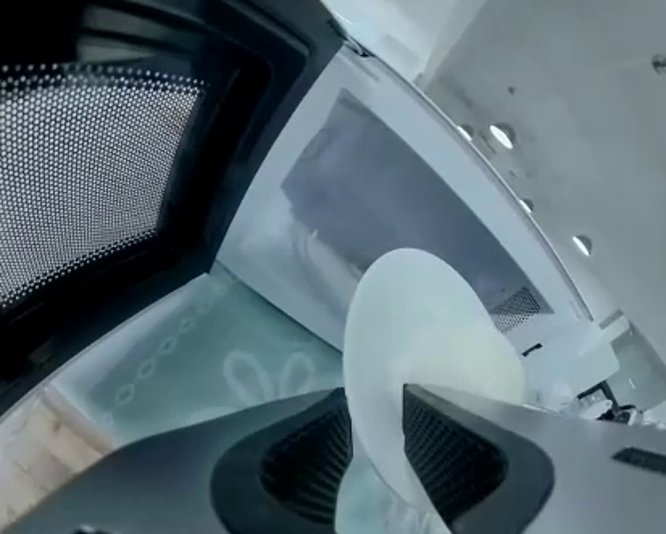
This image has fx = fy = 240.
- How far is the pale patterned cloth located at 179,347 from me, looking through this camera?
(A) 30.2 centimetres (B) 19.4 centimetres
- (B)
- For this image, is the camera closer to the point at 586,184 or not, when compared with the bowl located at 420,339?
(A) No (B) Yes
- (A)
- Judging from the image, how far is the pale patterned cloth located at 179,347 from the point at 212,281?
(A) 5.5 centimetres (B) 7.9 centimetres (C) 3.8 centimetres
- (B)
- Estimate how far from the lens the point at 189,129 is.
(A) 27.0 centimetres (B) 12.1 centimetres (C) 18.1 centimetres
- (B)
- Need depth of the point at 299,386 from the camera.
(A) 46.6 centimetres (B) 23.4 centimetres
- (B)
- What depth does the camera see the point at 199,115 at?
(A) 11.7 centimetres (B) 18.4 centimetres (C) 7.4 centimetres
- (A)
